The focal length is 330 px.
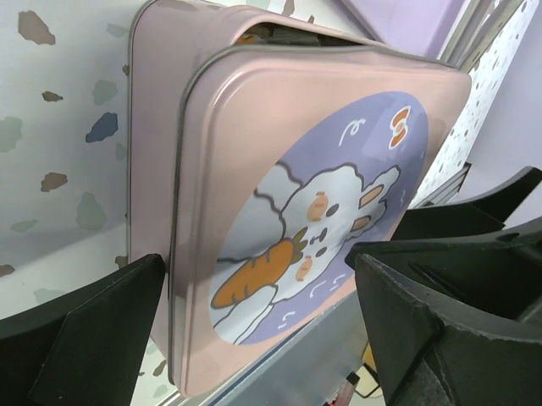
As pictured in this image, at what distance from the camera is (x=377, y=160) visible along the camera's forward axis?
17.1cm

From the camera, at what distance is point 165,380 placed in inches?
10.18

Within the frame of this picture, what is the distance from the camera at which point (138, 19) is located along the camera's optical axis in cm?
12.3

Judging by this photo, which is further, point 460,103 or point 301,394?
point 301,394

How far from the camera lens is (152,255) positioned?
13.8cm

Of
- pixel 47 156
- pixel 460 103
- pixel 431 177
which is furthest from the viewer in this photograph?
pixel 431 177

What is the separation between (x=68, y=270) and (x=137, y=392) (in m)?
0.137

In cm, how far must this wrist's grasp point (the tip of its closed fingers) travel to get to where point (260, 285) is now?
1.9

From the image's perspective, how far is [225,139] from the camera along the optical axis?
98mm

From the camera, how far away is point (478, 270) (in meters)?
0.160

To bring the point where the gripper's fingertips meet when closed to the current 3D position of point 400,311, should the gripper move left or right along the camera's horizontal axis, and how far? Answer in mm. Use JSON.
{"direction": "right", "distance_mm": 45}

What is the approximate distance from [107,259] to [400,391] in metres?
0.145

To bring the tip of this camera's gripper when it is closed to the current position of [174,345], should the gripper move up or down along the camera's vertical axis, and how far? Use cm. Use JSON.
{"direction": "down", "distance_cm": 3.9}

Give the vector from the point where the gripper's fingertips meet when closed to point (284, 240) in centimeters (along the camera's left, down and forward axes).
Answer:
(-1.2, -0.8, 0.6)

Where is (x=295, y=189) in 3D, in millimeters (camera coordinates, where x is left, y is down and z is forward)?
(-8, -7, 138)

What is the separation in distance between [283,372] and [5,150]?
1.400ft

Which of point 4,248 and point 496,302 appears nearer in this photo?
point 4,248

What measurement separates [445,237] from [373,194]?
10.2 cm

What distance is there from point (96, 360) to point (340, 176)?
0.118 metres

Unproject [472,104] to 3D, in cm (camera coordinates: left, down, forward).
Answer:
(-32.0, -16.5, 53.2)

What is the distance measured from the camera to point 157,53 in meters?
0.112

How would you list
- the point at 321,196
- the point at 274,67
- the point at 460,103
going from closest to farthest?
the point at 274,67 < the point at 321,196 < the point at 460,103

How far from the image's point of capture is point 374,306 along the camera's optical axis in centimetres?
12.1

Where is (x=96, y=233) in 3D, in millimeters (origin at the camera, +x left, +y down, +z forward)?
(86, 13, 156)

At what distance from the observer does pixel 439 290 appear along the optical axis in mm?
169

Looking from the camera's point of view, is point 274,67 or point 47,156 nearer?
point 274,67

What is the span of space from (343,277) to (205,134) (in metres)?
0.172
